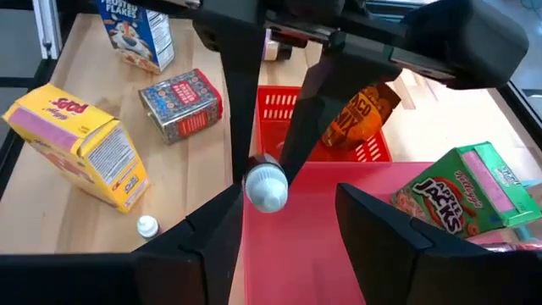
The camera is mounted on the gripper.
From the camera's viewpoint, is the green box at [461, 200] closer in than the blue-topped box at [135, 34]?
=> Yes
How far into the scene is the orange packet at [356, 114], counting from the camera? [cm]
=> Its depth is about 32.6 cm.
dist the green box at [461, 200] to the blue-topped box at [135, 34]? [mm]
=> Somewhere around 411 mm.
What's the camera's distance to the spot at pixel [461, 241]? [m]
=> That's 0.064 m.
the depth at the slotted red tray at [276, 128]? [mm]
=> The slotted red tray at [276, 128] sits about 379 mm away.
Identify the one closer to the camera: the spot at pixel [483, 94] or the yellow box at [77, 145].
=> It's the yellow box at [77, 145].
